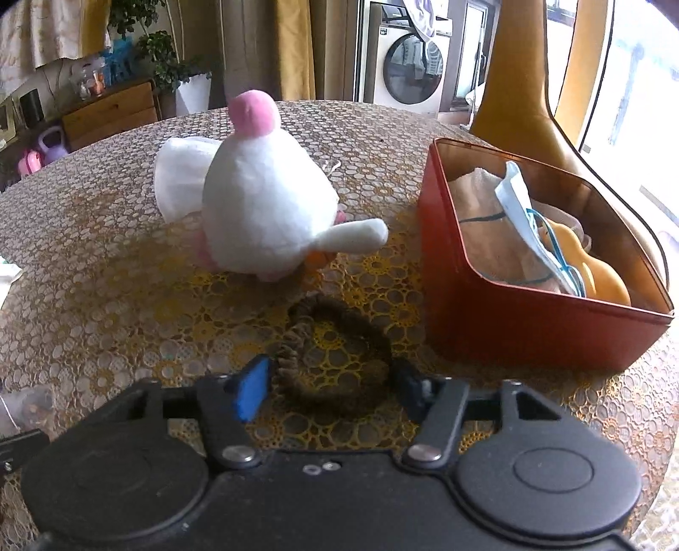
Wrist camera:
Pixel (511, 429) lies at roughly 0.062 metres from the camera.
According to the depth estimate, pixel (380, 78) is 1.490 metres from the camera.
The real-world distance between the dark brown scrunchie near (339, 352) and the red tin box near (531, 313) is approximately 0.107 metres.
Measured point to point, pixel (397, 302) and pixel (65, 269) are 0.302 metres apart.
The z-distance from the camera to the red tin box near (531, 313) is 0.134 metres.
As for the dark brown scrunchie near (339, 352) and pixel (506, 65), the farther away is pixel (506, 65).
